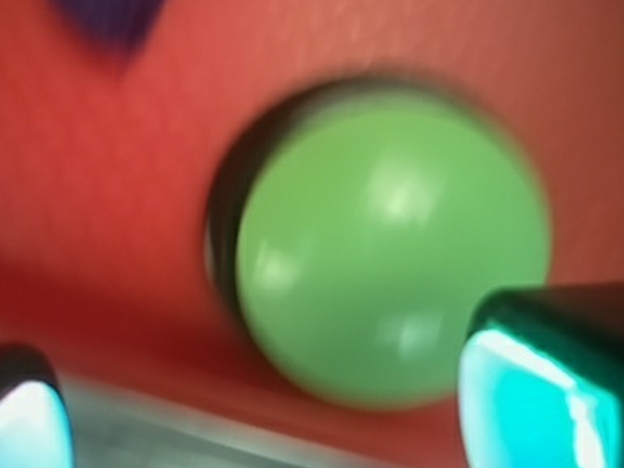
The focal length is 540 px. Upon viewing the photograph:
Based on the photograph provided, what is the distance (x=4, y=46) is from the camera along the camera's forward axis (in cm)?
13.0

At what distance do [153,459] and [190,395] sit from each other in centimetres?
2.2

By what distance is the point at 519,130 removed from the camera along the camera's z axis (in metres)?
0.153

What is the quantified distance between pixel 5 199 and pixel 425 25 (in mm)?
124

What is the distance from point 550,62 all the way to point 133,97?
117mm

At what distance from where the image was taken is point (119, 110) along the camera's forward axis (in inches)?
5.40

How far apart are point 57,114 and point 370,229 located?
88 mm

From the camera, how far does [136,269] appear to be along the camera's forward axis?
5.72 inches

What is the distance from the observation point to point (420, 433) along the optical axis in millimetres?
154

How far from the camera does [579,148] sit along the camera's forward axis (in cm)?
15.6

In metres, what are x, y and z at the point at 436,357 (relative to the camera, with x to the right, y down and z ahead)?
(0.028, 0.027, 0.123)

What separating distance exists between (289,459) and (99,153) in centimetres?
9.7

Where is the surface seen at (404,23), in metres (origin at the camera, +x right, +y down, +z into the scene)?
(0.026, -0.057, 0.143)

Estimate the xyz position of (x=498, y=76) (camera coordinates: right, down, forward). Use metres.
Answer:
(0.053, -0.044, 0.149)

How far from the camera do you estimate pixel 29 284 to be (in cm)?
14.1

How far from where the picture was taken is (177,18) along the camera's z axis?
13.5 centimetres

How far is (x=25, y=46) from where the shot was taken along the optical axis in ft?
0.429

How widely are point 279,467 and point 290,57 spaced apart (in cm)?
11.0

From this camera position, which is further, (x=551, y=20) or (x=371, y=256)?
(x=551, y=20)
